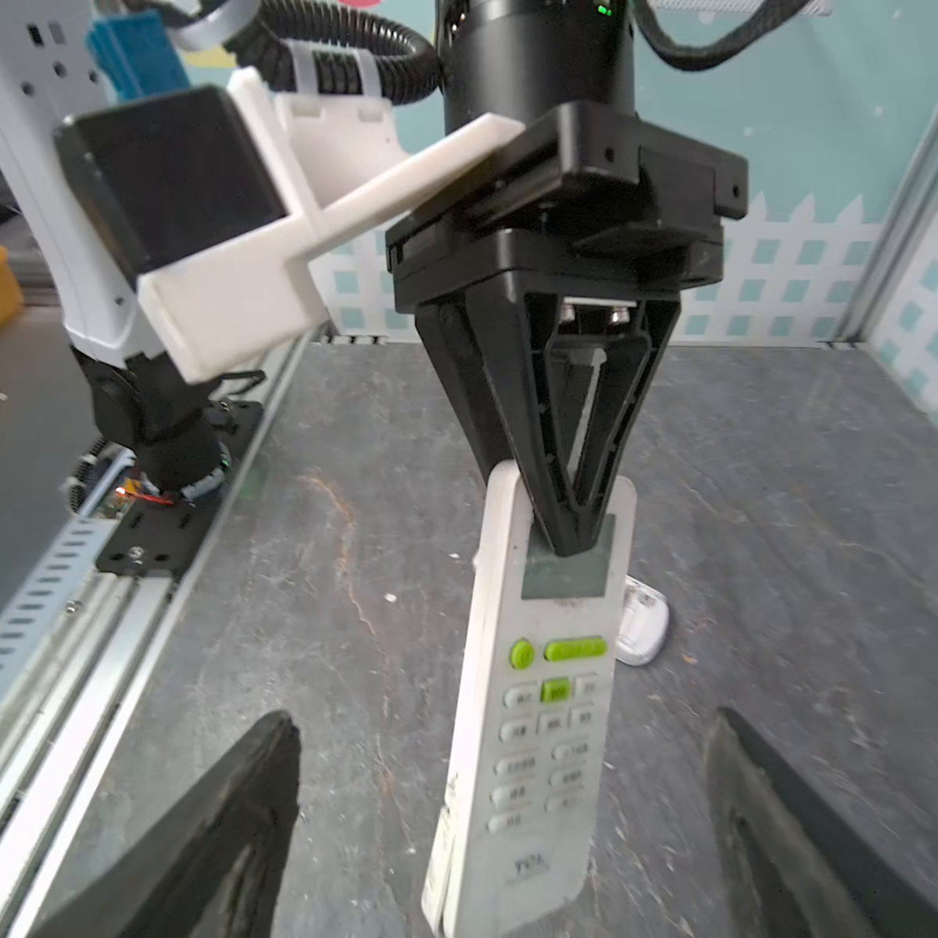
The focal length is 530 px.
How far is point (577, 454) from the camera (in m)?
0.17
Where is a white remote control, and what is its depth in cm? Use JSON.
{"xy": [510, 854], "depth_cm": 16.4}
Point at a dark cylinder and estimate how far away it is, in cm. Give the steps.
Position in the image: (531, 56)
Opposite edges: (441, 66), (631, 47)
Size in pixels = sqrt((631 - 441)^2 + (66 - 47)^2) = 191 px
Physical size: about 5.3 cm
Depth = focal length * physical size / size in pixels = 530 * 5.3 / 191 = 14.7 cm
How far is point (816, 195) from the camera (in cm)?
63.0
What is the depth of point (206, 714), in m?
0.34
